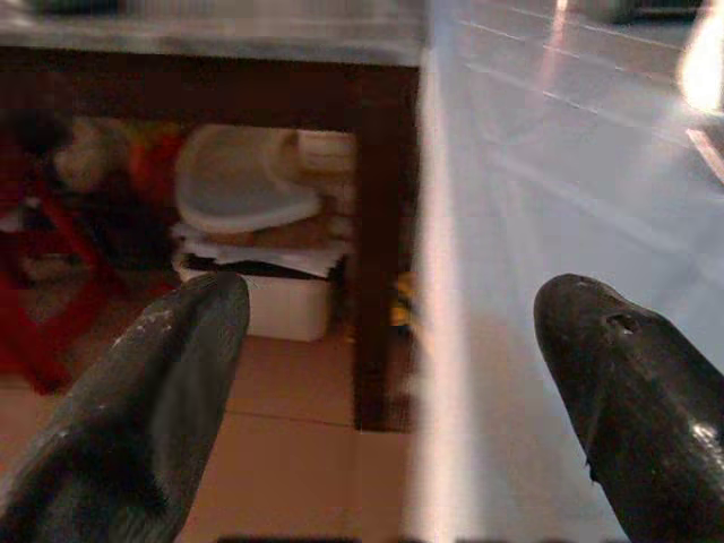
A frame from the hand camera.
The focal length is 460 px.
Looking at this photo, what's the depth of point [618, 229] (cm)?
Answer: 17.2 centimeters.
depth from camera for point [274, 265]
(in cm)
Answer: 86.9 centimeters.
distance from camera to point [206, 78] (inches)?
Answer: 16.3 inches.
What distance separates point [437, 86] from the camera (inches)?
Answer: 11.4 inches.
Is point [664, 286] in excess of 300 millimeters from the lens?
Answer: No.
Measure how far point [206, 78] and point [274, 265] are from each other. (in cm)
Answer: 48.6 centimeters.
